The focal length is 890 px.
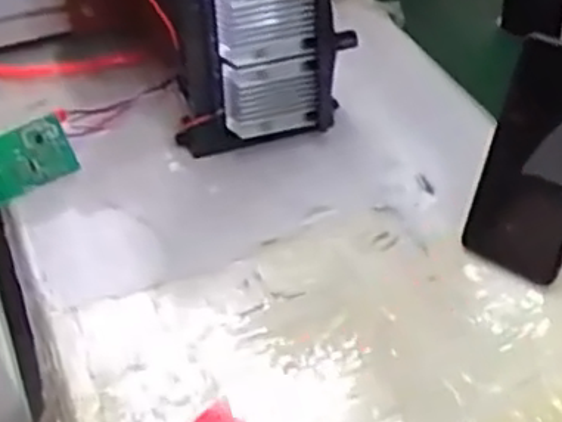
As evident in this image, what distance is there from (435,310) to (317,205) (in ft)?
0.45

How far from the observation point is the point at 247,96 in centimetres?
70.8

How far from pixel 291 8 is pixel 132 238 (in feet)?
0.69

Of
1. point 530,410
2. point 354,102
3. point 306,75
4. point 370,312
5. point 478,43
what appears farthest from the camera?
point 478,43

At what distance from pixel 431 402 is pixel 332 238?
0.545 feet

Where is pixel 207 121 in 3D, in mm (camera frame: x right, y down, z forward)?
(-60, -73, 726)

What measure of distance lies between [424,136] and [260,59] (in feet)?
0.53

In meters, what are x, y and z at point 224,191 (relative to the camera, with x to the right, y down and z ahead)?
(-0.045, -0.016, 0.720)

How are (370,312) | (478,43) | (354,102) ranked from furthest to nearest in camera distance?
(478,43) > (354,102) > (370,312)

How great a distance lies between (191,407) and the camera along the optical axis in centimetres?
55.0

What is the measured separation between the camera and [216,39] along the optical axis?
0.68m

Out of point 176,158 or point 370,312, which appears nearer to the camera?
point 370,312

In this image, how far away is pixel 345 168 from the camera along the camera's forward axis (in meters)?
0.73

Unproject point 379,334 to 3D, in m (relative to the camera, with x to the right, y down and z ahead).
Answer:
(0.067, 0.083, 0.600)

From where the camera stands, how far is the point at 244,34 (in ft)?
2.19

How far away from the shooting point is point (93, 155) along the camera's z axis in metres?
0.72

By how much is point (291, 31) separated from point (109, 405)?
30.4cm

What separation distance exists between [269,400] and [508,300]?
19.2cm

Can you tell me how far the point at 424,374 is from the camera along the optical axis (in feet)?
1.88

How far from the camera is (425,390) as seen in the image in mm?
563

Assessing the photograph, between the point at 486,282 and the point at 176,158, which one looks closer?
the point at 486,282

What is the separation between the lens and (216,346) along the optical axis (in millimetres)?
595

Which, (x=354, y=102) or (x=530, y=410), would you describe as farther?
(x=354, y=102)
